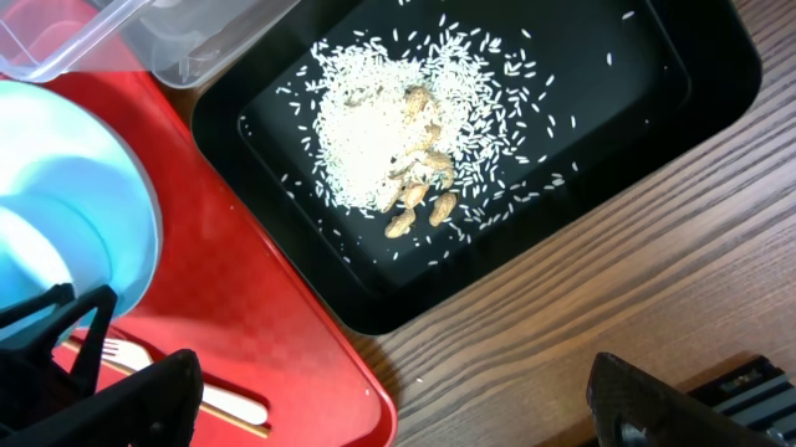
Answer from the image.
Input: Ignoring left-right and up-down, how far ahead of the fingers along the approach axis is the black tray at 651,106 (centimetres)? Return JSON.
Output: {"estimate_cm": 18.2}
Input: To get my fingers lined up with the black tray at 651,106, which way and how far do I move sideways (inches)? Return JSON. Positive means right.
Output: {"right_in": 6.1}
